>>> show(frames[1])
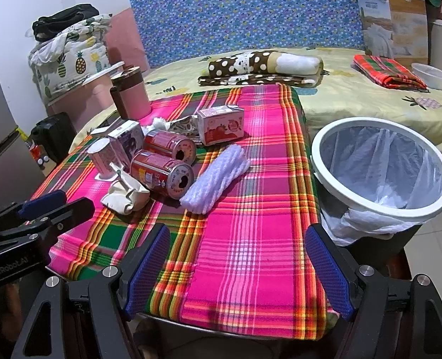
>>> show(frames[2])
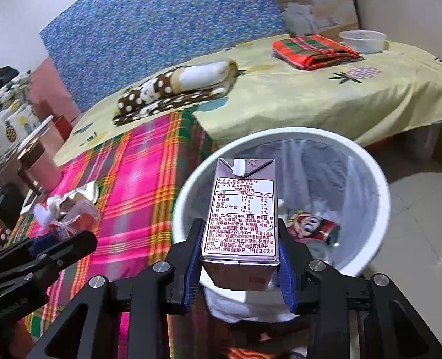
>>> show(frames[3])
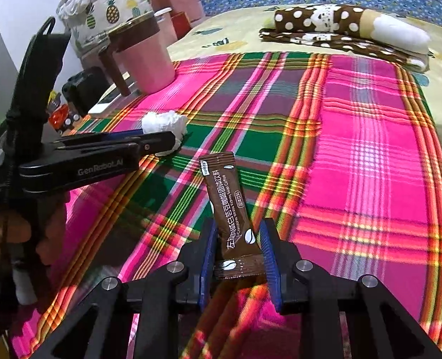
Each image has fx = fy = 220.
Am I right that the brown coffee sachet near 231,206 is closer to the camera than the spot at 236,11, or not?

yes

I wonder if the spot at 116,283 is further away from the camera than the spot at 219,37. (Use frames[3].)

no

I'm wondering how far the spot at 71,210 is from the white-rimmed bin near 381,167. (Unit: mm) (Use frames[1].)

492mm

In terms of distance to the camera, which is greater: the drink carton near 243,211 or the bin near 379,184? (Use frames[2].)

the bin

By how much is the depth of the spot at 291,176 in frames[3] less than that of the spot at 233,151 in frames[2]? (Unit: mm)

158mm

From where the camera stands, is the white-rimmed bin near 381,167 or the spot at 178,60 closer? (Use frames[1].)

the white-rimmed bin near 381,167

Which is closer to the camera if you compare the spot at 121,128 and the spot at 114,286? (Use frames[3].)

the spot at 114,286

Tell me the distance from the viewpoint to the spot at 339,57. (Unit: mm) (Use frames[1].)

1001mm

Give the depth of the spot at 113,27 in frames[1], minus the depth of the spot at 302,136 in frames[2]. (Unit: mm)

1018mm

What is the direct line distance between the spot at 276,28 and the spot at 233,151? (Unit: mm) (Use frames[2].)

1299mm

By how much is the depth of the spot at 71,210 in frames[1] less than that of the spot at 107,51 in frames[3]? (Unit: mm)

110mm

